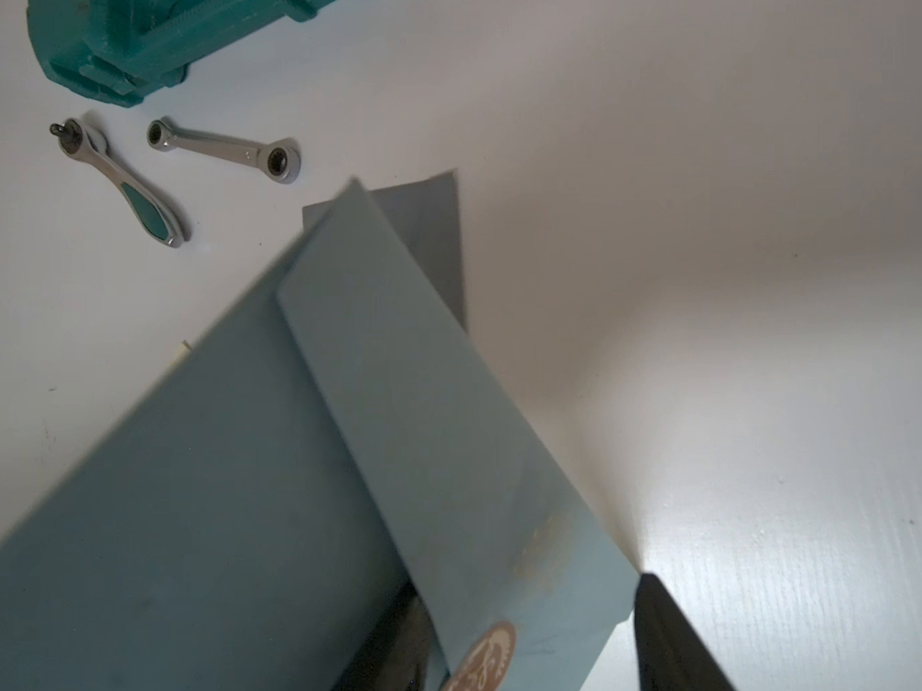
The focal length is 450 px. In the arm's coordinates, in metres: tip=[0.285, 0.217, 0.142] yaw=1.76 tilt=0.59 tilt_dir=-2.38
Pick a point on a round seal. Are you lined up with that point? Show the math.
Round seal: pixel (485, 677)
Going straight down, the gripper lands at: (622, 464)
Offset right in the picture ≈ -0.020 m
Offset up in the picture ≈ -0.031 m
Picture right, in the arm's axes = (cos(yaw), sin(yaw)) = (cos(1.76), sin(1.76)) = (-0.188, 0.982)
Picture up, in the arm's axes = (-sin(yaw), cos(yaw)) = (-0.982, -0.188)
Move = offset right * picture right + offset up * picture up = -0.020 * (-0.188, 0.982) + (-0.031) * (-0.982, -0.188) = (0.034, -0.014) m
Target = tip + move = (0.285, 0.217) + (0.034, -0.014) = (0.319, 0.203) m
Length of the move = sqrt(0.034^2 + (-0.014)^2) = 0.037 m
Lined up (within 0.02 m)? 0.037 >= 0.02, so no
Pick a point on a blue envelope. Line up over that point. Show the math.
Blue envelope: pixel (301, 396)
Going straight down, the gripper lands at: (622, 464)
Offset right in the picture ≈ -0.035 m
Offset up in the picture ≈ 0.042 m
Picture right, in the arm's axes = (cos(yaw), sin(yaw)) = (cos(1.76), sin(1.76)) = (-0.188, 0.982)
Picture up, in the arm's axes = (-sin(yaw), cos(yaw)) = (-0.982, -0.188)
Move = offset right * picture right + offset up * picture up = -0.035 * (-0.188, 0.982) + 0.042 * (-0.982, -0.188) = (-0.035, -0.042) m
Target = tip + move = (0.285, 0.217) + (-0.035, -0.042) = (0.250, 0.175) m
Length of the move = sqrt((-0.035)^2 + (-0.042)^2) = 0.055 m
Already lined up (within 0.02 m)? 0.055 >= 0.02, so no
